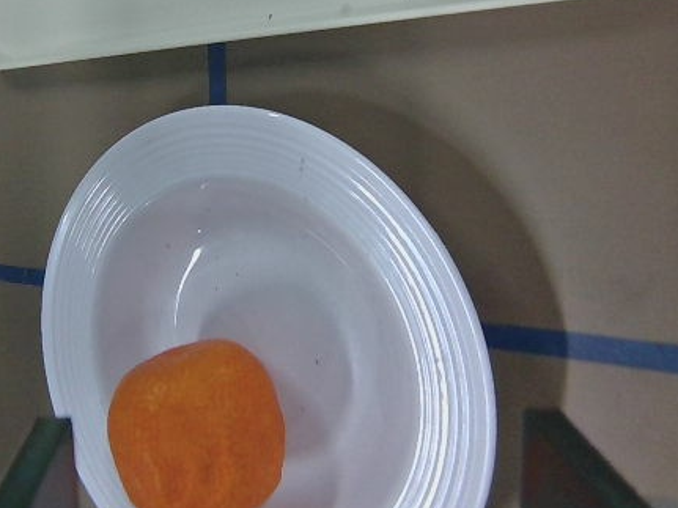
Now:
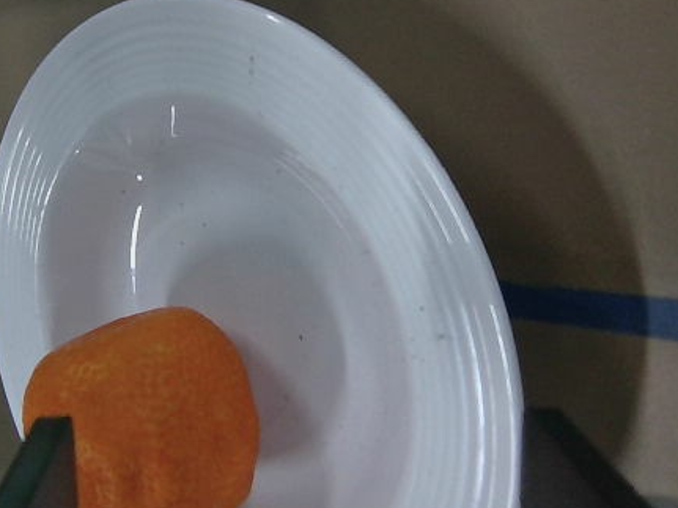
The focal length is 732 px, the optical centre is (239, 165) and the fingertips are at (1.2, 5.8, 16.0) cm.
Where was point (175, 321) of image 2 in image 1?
[228, 349]
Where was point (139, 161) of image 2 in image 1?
[185, 222]
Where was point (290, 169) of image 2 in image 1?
[317, 236]
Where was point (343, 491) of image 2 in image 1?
[350, 480]
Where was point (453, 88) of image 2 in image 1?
[439, 183]
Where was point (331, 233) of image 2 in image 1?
[346, 285]
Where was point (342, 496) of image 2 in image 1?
[349, 484]
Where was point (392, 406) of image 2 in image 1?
[393, 413]
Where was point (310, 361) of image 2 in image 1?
[323, 380]
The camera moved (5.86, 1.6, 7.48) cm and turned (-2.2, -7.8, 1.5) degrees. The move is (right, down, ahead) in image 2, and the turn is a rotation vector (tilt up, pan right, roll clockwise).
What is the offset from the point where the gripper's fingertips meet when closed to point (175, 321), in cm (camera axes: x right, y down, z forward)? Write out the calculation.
Same point in image 1: (228, 349)
Lens distortion: small
Without the rotation = (228, 349) rotated by (2.2, 7.8, -1.5) degrees = (332, 320)
Shift in x = 332 - 175 = 157 px
Pixels from centre = 332 - 239 = 93 px
Depth = (focal length × move right - pixels from centre × move ahead) / shift = (732 × 5.86 - 93 × 7.48) / 157 = (4289.52 - 695.64) / 157 = 3593.88 / 157 = 22.9 cm
Right of the camera = (x - centre x) × depth / focal length = (175 - 239) × 22.9 / 732 = -2.0 cm
Down from the camera = (y - centre y) × depth / focal length = (321 - 165) × 22.9 / 732 = 4.9 cm
Offset = (right, down, depth) - fingertips = (-2.0, 4.9, 22.9) - (1.2, 5.8, 16.0) = (-3.2, -0.9, 6.9) cm
Between the fingers? no
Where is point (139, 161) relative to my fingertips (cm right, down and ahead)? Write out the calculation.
Same point in image 1: (185, 222)
Lens distortion: small
Without the rotation = (185, 222) rotated by (2.2, 7.8, -1.5) degrees = (286, 194)
Shift in x = 286 - 139 = 147 px
Pixels from centre = 286 - 239 = 47 px
Depth = (focal length × move right - pixels from centre × move ahead) / shift = (732 × 5.86 - 47 × 7.48) / 147 = (4289.52 - 351.56) / 147 = 3937.96 / 147 = 26.8 cm
Right of the camera = (x - centre x) × depth / focal length = (139 - 239) × 26.8 / 732 = -3.7 cm
Down from the camera = (y - centre y) × depth / focal length = (161 - 165) × 26.8 / 732 = -0.1 cm
Offset = (right, down, depth) - fingertips = (-3.7, -0.1, 26.8) - (1.2, 5.8, 16.0) = (-4.9, -5.9, 10.8) cm
Between the fingers? no
